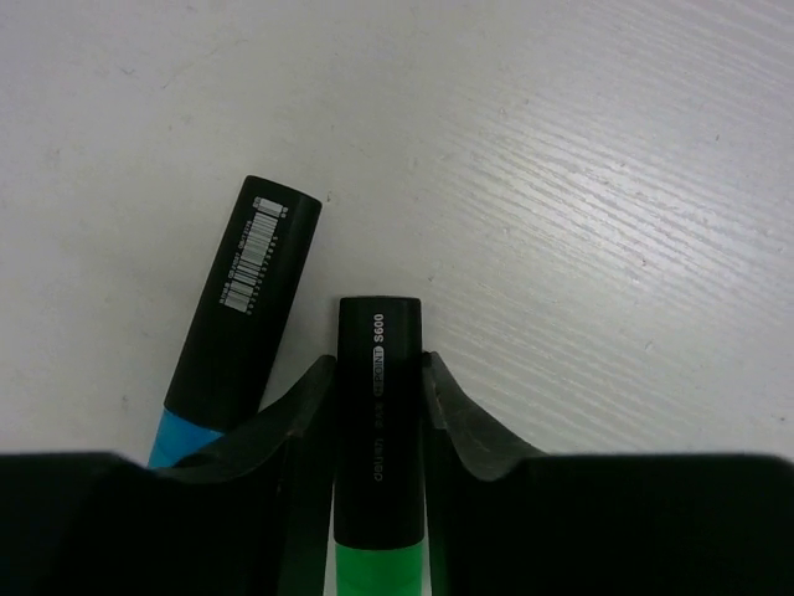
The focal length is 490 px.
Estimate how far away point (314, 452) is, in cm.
9.2
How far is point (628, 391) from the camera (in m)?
0.15
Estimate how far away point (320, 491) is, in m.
0.10
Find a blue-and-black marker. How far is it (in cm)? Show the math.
Pixel: (221, 373)
Endpoints: (194, 318), (277, 347)
Span in the image = sqrt((277 - 194)**2 + (347 - 318)**2) = 88 px
True span ~ 2.5 cm
Distance from the camera = focal length * true span / span in the image = 490 * 2.5 / 88 = 13.9 cm
